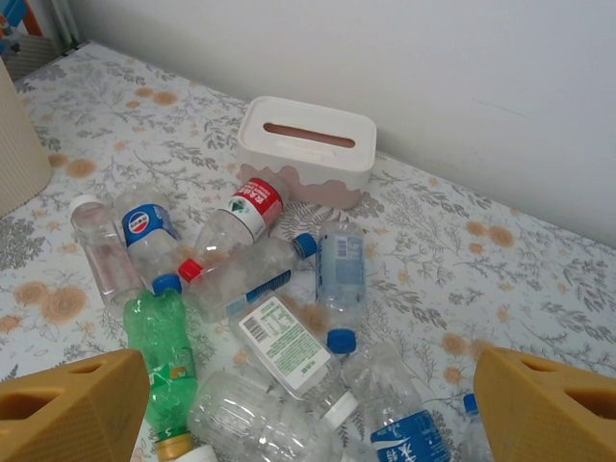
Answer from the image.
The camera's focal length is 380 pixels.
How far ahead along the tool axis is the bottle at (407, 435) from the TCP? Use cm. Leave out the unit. 15.6
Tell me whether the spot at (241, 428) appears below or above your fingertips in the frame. below
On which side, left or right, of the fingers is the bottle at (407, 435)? right
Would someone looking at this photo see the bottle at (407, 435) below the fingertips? yes
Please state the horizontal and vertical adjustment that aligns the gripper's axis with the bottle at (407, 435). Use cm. 8.9 right, 24.7 down
